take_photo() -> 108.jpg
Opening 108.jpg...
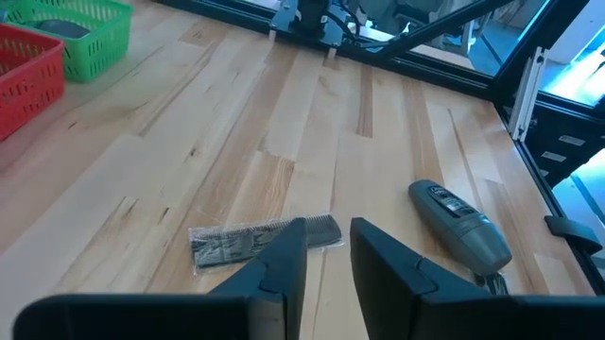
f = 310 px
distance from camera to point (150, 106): 34cm
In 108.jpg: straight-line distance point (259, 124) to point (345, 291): 21cm
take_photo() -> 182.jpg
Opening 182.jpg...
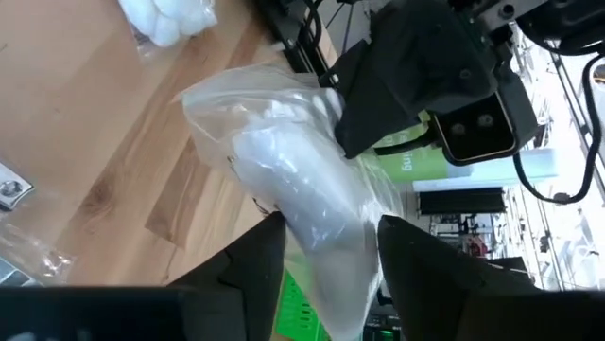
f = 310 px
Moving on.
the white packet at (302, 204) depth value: 11cm
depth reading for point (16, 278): 15cm
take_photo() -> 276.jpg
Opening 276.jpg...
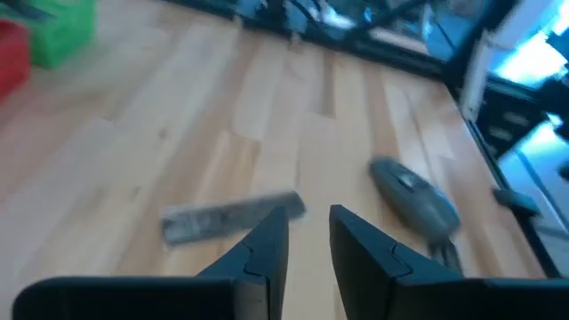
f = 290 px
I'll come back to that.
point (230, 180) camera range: 28cm
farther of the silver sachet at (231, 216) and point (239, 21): point (239, 21)
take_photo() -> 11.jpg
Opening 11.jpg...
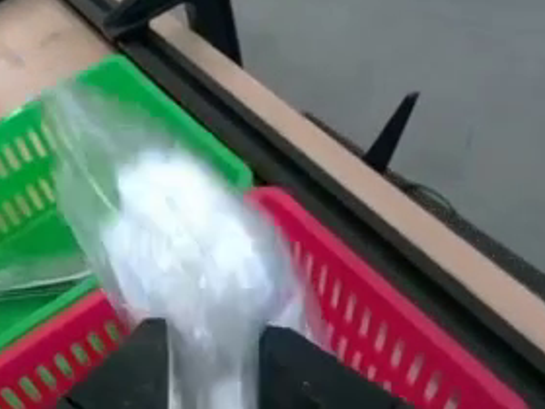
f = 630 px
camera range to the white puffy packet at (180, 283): 11cm
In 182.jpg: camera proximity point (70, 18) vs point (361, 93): point (361, 93)
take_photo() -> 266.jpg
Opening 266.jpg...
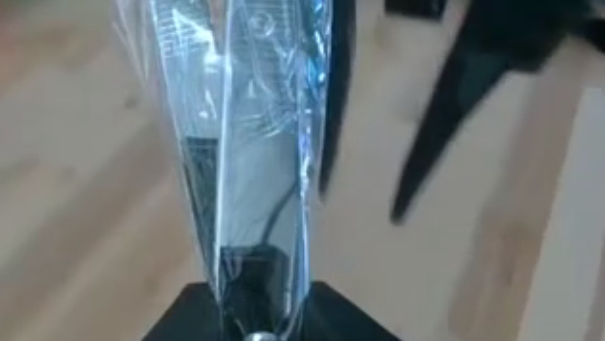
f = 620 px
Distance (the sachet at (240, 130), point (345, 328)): 4cm
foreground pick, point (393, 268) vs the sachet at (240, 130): the sachet at (240, 130)
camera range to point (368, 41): 53cm
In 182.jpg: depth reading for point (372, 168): 15cm
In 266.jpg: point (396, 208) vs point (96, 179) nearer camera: point (396, 208)
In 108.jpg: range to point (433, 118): 47cm
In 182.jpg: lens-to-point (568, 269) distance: 258cm
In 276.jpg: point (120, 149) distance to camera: 27cm
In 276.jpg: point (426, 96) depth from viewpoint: 51cm
